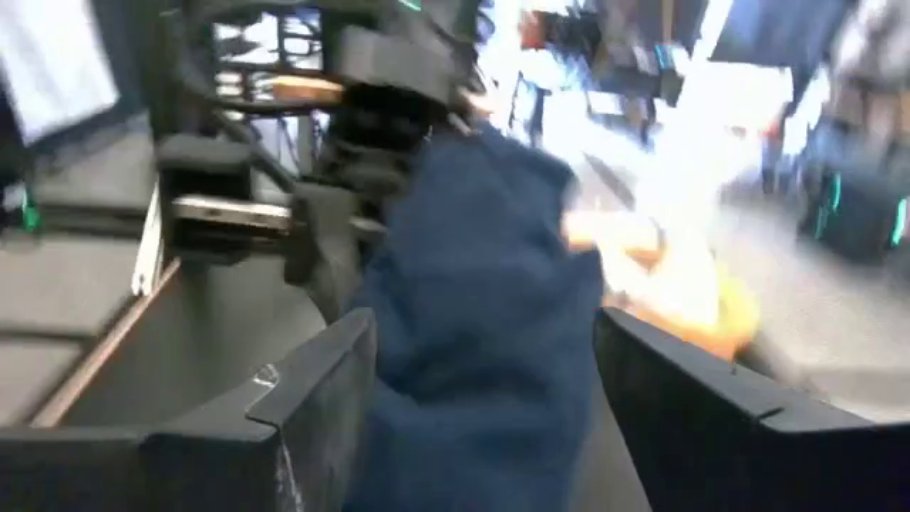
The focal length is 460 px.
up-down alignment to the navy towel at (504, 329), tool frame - down by 1 inch
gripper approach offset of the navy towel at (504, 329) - 2 inches
